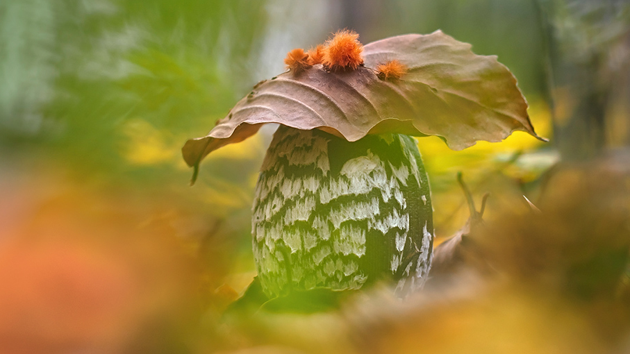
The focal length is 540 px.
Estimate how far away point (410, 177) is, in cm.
14.3
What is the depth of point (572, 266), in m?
0.073
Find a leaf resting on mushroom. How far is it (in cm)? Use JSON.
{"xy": [385, 104], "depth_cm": 12.7}
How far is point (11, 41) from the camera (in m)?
0.101
